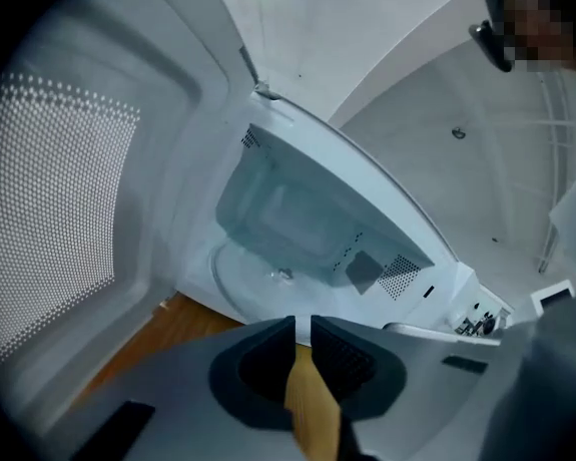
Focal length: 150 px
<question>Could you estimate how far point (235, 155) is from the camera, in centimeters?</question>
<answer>13.2 centimeters</answer>
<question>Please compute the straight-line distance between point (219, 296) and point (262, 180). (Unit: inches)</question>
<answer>10.5 inches</answer>
